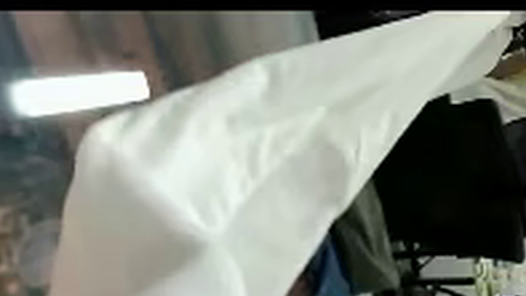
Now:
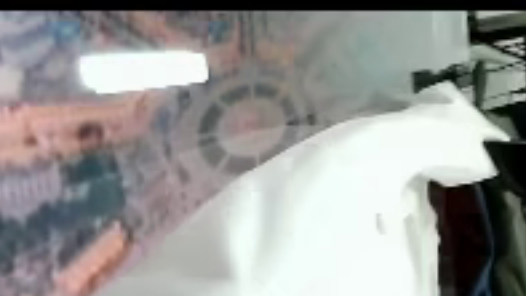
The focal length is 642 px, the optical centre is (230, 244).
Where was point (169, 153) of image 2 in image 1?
out of view
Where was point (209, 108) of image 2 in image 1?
out of view
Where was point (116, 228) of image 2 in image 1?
out of view
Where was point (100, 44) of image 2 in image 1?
out of view
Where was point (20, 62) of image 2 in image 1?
out of view
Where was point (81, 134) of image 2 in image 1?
out of view
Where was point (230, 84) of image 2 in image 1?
out of view
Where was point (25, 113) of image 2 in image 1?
out of view
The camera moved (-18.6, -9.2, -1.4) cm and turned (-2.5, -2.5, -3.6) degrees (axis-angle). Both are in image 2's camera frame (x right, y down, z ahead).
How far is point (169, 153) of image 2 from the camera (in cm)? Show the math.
Match in image 1: out of view, so can't triangulate
Depth by eye ≈ 36.1 cm
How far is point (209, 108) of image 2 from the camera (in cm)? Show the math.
Match in image 1: out of view, so can't triangulate
Depth by eye ≈ 39.6 cm
